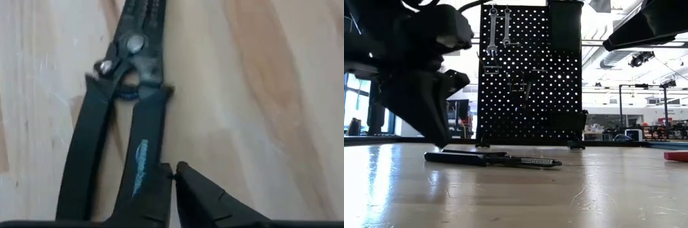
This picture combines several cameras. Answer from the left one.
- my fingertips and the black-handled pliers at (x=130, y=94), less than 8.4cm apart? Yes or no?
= Yes
